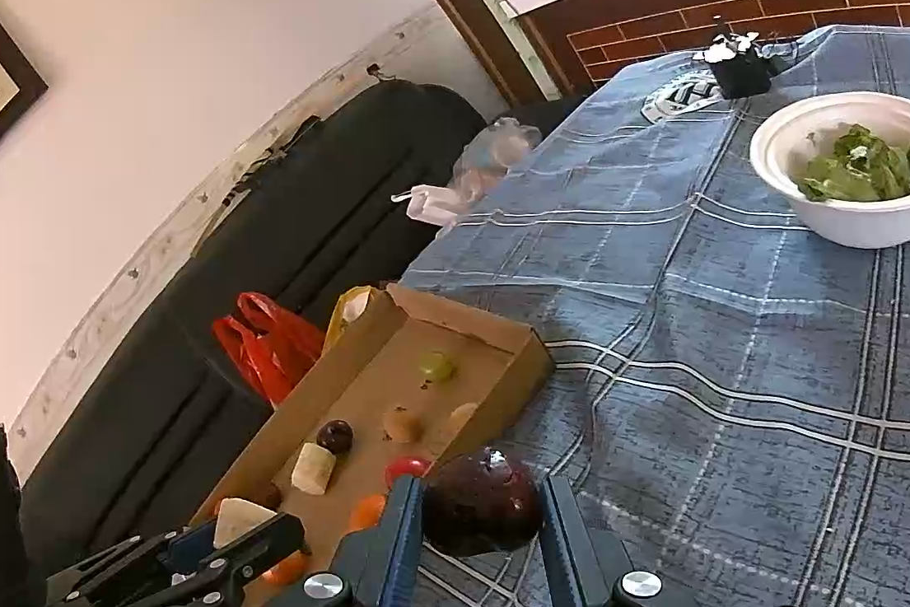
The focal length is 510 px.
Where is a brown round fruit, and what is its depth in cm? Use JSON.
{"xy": [479, 504], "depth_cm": 11.4}
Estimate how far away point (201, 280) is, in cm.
113.7
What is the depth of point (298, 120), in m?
1.380
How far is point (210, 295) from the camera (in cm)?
113.8
